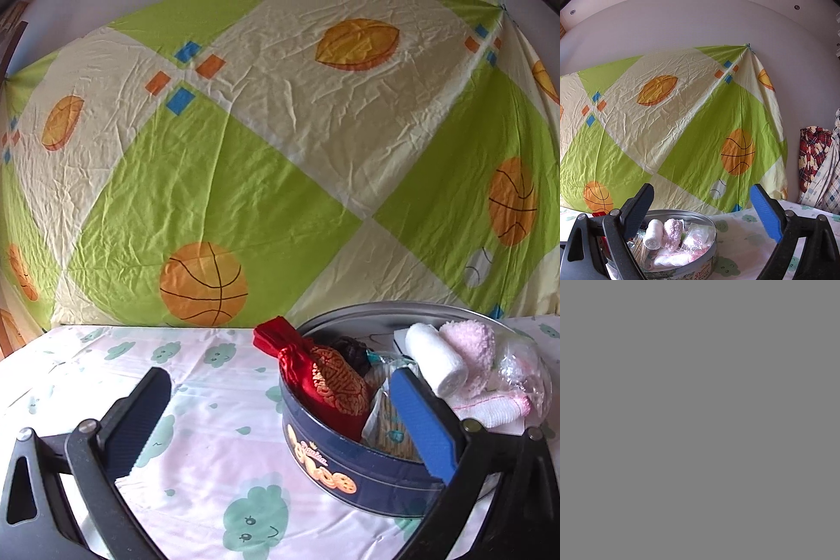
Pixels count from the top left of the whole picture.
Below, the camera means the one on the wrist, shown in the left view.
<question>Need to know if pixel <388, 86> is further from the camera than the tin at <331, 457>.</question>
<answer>yes</answer>
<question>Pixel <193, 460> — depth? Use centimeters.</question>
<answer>17.9 centimeters, roughly.</answer>
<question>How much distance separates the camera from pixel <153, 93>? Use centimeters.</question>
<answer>Around 30.9 centimeters.</answer>
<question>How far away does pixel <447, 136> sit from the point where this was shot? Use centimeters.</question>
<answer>30.1 centimeters from the camera.</answer>
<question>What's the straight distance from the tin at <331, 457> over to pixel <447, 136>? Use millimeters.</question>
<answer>Close to 434 millimeters.</answer>
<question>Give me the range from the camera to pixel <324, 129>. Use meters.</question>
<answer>Pixel <324, 129> sits about 0.314 meters away.</answer>
